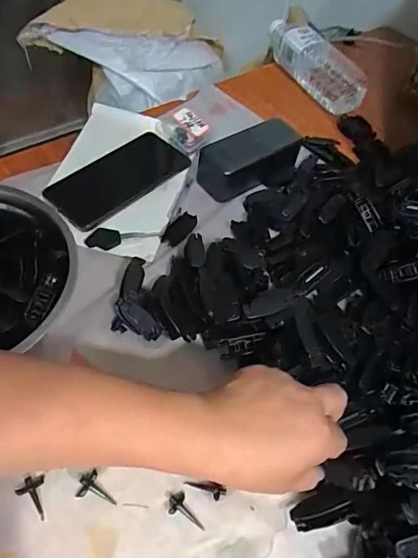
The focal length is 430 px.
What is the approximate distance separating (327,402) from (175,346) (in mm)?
157

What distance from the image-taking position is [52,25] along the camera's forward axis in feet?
3.280

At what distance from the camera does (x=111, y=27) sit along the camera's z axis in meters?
1.006

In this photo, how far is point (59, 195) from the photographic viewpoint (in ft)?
1.568

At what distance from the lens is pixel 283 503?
0.340 meters

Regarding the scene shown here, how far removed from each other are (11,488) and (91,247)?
9.15 inches

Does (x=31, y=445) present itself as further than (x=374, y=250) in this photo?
No

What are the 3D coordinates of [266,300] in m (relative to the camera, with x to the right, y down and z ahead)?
(0.053, 0.020, 0.397)

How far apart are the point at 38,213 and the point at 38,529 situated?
0.270 metres

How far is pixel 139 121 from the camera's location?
1.803ft

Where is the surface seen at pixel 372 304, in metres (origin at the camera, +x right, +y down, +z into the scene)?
(0.161, 0.025, 0.425)

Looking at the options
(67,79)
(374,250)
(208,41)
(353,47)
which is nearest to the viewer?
(374,250)

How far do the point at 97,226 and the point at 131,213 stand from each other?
41mm

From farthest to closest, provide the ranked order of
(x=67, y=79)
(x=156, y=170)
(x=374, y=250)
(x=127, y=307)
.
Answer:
(x=67, y=79), (x=156, y=170), (x=374, y=250), (x=127, y=307)

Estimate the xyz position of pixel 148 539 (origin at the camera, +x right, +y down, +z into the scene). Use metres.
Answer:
(-0.045, 0.192, 0.320)

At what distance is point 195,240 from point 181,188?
95 mm

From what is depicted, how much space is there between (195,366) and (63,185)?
25.9cm

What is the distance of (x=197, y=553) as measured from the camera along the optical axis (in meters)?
0.317

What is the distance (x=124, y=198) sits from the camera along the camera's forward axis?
1.601 feet

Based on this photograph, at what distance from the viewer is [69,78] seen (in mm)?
1253

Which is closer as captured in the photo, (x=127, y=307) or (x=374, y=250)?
(x=127, y=307)

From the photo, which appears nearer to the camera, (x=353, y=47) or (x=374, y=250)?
(x=374, y=250)

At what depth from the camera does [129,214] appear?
0.479 m
